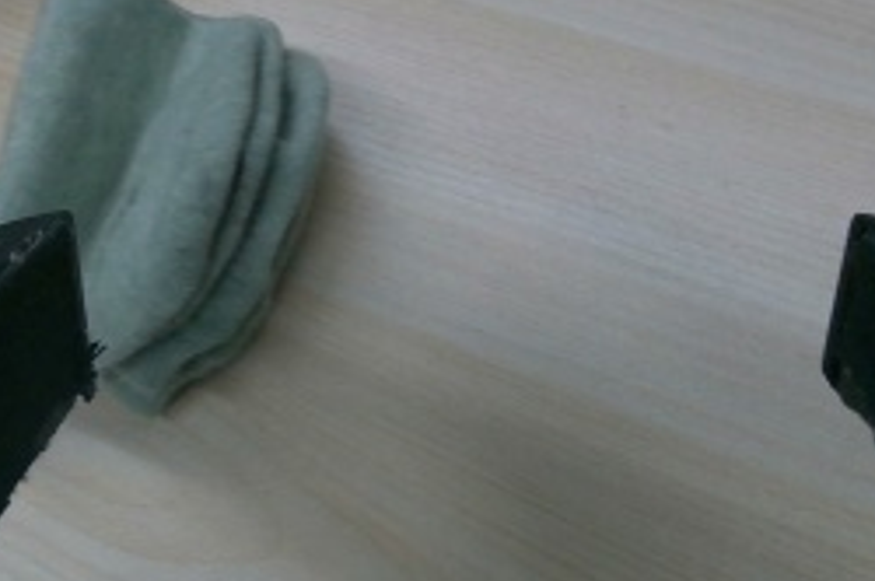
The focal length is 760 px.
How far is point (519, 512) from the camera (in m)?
0.14
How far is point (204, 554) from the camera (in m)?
0.14
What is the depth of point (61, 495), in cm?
15.2
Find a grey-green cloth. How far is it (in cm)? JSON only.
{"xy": [152, 145], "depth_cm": 14.9}
